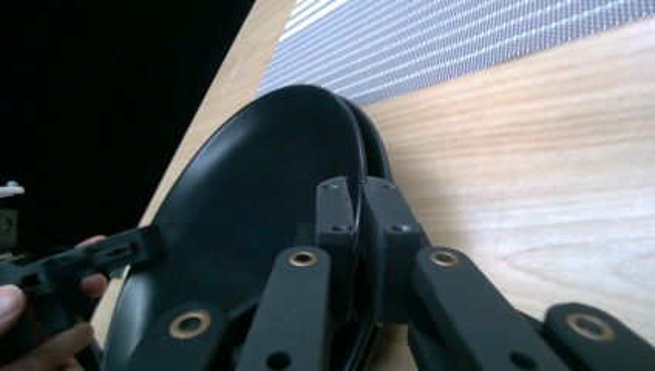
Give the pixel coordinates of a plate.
[255, 201]
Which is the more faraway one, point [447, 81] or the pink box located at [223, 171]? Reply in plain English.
I can't spot any pink box.
